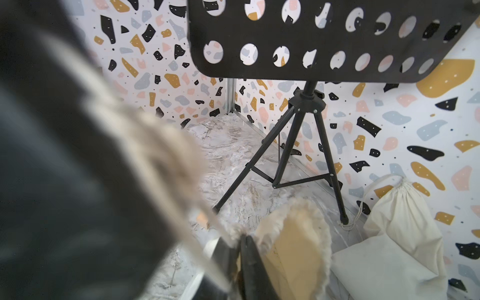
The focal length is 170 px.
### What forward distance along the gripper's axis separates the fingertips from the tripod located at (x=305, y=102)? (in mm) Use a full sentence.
The approach depth from the fingertips to the tripod located at (x=305, y=102) is about 241 mm.

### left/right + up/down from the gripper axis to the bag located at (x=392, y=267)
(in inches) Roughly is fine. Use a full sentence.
In gripper coordinates, pointing the fingers straight at the bag located at (x=392, y=267) calls for a shift of 10 in right and 8 in down.

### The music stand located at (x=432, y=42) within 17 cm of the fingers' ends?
No

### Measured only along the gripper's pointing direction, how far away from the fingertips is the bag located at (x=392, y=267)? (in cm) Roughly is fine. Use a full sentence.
Ignoring sideways offset, the bag located at (x=392, y=267) is ahead of the fingertips along the approach axis by 11 cm.

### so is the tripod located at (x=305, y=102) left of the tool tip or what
No

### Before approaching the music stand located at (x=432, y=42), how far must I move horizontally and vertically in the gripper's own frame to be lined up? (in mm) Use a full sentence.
The in-plane displacement from the gripper axis to the music stand located at (x=432, y=42) amounts to 283 mm right and 109 mm up.

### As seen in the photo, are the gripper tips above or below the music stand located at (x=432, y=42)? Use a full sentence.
The gripper tips appear below the music stand located at (x=432, y=42) in the photo.

